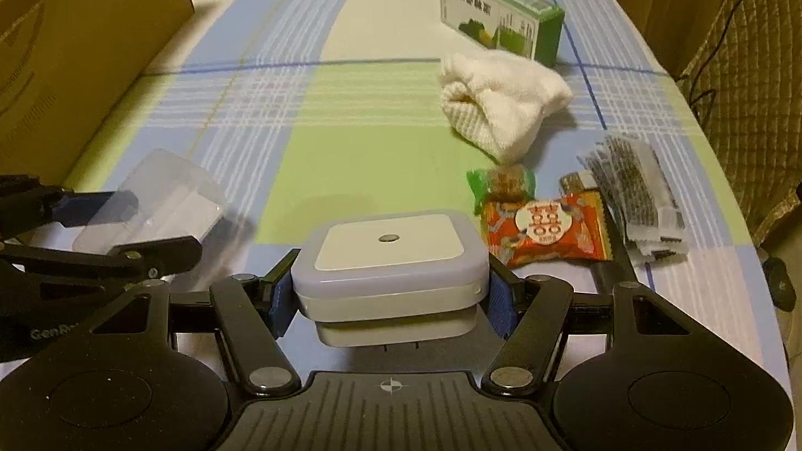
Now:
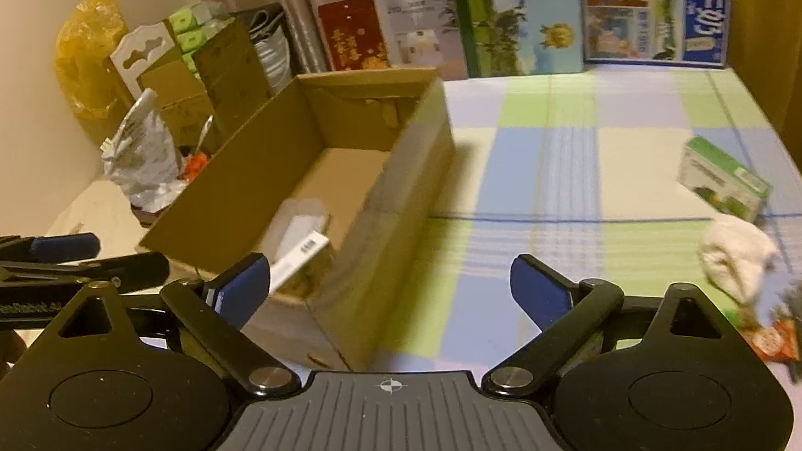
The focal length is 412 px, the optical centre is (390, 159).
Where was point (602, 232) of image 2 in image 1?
[312, 74]
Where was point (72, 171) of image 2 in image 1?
out of view
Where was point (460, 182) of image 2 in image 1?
[184, 38]
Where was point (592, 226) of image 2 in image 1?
[303, 68]
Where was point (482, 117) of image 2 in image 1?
out of view
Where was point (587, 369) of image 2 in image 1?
on the gripper
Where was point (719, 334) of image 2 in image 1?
on the gripper
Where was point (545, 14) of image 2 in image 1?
out of view
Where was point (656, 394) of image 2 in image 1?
on the gripper
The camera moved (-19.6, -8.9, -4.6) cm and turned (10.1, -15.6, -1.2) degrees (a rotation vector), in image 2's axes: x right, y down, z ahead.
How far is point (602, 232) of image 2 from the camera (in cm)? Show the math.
Match in image 1: (312, 74)
Lens distortion: too large to triangulate
Depth: about 39.1 cm
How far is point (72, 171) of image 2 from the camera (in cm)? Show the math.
Match in image 1: out of view, so can't triangulate
Depth: about 133.0 cm
